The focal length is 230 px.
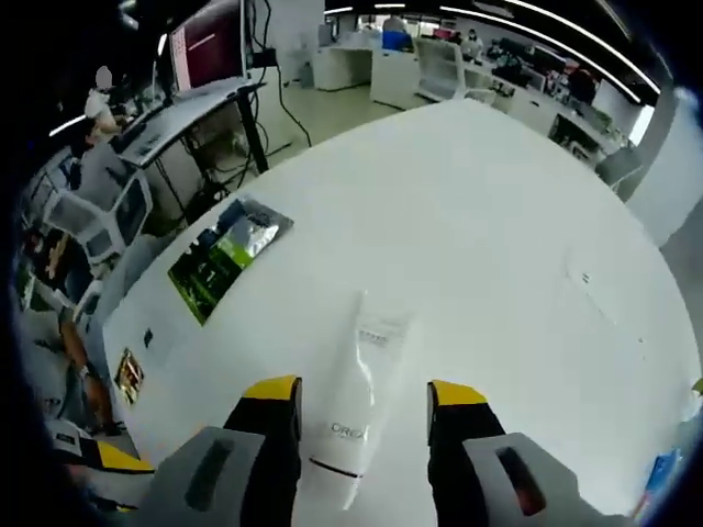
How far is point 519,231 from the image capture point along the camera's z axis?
263mm

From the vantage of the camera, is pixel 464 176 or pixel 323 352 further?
pixel 464 176

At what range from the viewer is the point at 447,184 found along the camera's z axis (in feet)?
0.996

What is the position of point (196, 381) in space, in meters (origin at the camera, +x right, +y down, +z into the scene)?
(-0.168, 0.105, 0.166)

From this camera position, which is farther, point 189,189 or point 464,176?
point 189,189

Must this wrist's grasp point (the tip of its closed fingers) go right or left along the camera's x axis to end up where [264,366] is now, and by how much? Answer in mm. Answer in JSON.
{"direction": "left", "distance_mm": 101}

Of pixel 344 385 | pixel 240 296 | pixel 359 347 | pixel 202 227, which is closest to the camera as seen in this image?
pixel 344 385

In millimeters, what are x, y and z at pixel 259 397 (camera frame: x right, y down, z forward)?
(-43, 50, 77)

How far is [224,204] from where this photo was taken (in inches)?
11.28

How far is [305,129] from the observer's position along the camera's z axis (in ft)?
5.929

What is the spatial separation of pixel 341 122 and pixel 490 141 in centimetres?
194.0

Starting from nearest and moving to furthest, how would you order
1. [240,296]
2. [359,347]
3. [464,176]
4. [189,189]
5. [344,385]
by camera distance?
[344,385] → [359,347] → [240,296] → [464,176] → [189,189]

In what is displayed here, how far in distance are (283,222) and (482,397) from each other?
0.855 ft

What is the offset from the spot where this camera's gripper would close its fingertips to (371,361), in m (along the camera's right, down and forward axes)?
(-0.007, 0.012, 0.046)

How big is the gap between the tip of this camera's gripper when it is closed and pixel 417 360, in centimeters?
6.9

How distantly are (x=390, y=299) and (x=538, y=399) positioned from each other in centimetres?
18.8

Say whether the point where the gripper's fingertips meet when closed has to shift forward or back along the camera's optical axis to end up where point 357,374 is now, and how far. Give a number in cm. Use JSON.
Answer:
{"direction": "forward", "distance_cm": 3.9}

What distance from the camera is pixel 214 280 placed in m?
0.221

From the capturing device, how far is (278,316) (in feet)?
0.670

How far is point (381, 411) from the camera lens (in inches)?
5.83

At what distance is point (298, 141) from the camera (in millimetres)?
1685

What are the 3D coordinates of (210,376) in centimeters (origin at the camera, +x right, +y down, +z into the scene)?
(-15.0, 9.7, 17.1)

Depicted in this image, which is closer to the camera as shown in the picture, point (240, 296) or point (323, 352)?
point (323, 352)

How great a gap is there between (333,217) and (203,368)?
0.721 feet

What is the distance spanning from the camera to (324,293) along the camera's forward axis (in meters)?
0.217

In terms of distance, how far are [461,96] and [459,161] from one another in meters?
1.349

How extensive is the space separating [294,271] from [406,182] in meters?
0.194
